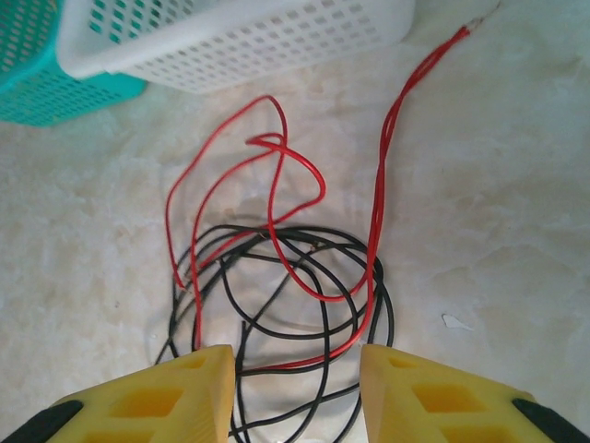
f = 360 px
From the middle of the image, which direction, right or left, should a sideways sweep go so that it reaches the border having never met the teal basket @ (40, 96)?
Answer:
Right
If the arm reached for the image centre instead of the teal basket @ (40, 96), which way would it be off from the teal basket @ (40, 96), right or left?
Answer:
Right
